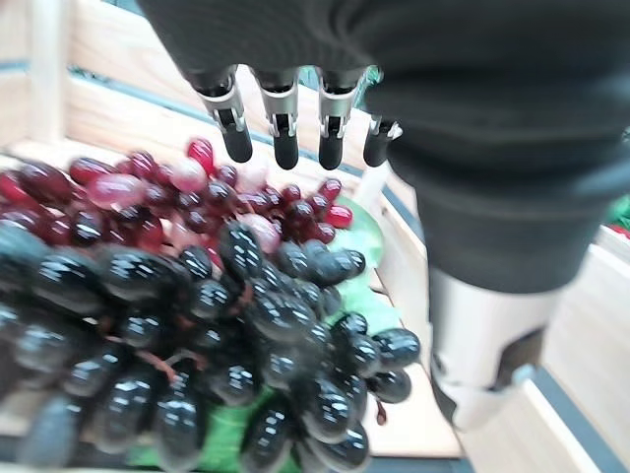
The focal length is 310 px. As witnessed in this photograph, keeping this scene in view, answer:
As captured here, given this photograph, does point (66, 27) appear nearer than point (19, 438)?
No

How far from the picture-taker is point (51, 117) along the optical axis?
0.30 meters

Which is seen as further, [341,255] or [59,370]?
[341,255]

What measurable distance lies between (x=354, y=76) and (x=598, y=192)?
3.73 inches

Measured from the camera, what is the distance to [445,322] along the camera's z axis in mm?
78

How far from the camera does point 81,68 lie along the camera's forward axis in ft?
1.00

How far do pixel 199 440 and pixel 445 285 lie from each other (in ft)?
0.34

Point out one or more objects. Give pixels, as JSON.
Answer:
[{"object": "red grapes", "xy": [148, 193]}, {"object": "black grapes", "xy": [247, 334]}]

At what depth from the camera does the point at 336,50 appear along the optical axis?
0.06 m

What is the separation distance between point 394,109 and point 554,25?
26mm

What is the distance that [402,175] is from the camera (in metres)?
0.07

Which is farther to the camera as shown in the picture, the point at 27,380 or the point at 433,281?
the point at 27,380

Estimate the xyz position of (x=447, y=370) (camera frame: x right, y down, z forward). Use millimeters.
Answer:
(34, 31, 83)

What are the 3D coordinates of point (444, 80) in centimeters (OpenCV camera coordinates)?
(2.0, -2.8, 5.0)

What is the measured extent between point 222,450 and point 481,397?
98 millimetres

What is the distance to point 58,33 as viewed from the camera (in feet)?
0.89

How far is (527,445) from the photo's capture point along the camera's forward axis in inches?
6.56

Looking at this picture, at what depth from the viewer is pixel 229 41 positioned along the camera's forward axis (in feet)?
0.23
